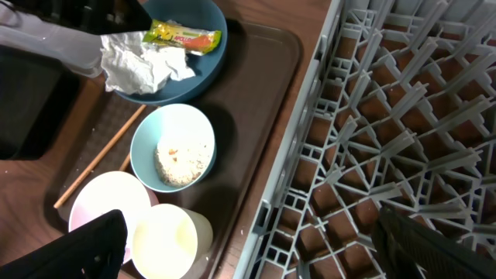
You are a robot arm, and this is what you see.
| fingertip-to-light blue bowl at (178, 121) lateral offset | Left by 9.8 centimeters |
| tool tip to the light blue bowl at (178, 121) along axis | 26.5 centimeters |
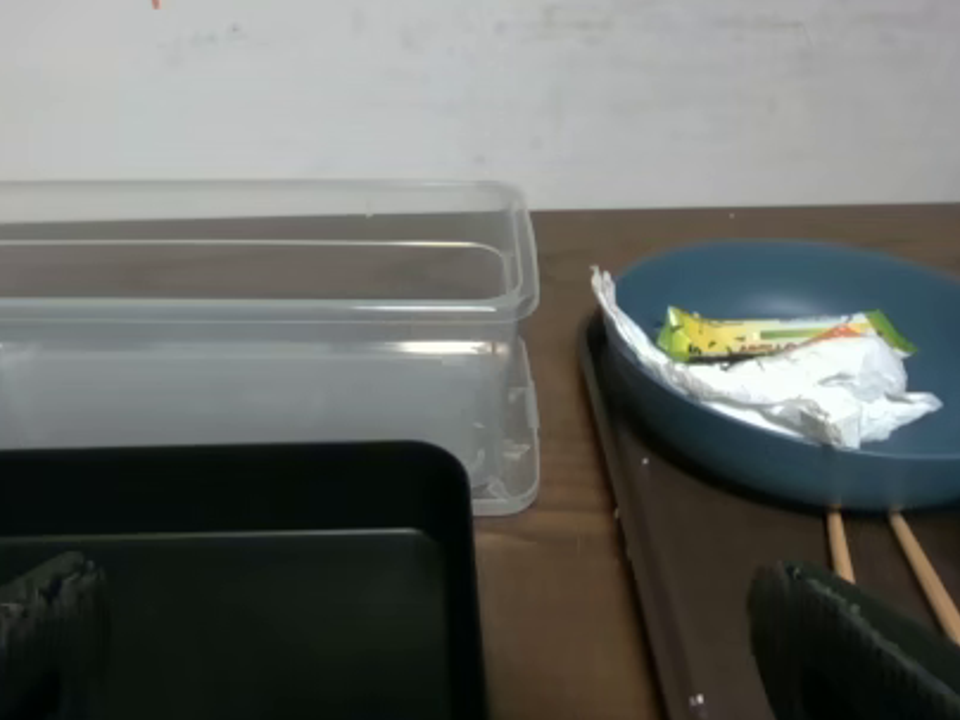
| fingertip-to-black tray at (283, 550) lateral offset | Left by 5.9 centimeters |
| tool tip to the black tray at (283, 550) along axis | 17.2 centimeters |
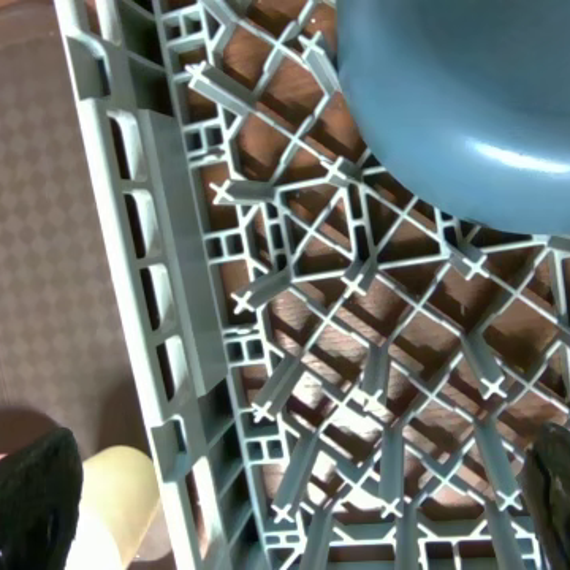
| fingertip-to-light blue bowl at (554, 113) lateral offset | Right by 9.5 centimeters |
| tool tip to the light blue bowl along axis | 12.7 centimeters |
